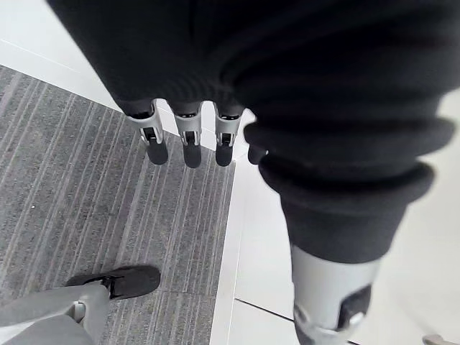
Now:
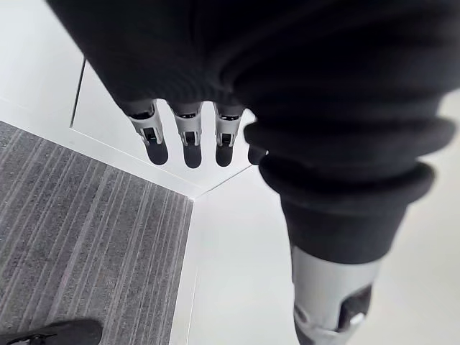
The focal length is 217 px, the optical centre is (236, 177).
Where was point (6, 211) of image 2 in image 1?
[72, 171]
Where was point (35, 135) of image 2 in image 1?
[87, 99]
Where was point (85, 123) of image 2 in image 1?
hidden
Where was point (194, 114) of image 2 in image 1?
on the gripper
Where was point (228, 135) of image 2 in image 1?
on the gripper
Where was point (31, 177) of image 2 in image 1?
[89, 140]
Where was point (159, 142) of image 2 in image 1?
on the gripper
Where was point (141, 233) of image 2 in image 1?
[188, 193]
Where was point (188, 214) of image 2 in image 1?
[231, 175]
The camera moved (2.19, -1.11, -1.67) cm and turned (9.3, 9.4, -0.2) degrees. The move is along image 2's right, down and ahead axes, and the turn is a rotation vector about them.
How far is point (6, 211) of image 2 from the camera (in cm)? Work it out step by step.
In image 1: (72, 171)
Lens distortion: small
With the camera's turn undone = (72, 171) rotated by (-9.3, -9.4, 0.2) degrees = (5, 208)
Parallax in y = 208 - 211 = -3 px, too small to triangulate
Estimated depth ≈ 44.7 cm
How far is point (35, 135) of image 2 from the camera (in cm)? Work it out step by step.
In image 1: (87, 99)
Lens distortion: small
With the camera's turn undone = (87, 99) rotated by (-9.3, -9.4, 0.2) degrees = (37, 128)
Parallax in y = 128 - 135 = -7 px, too small to triangulate
Estimated depth ≈ 52.2 cm
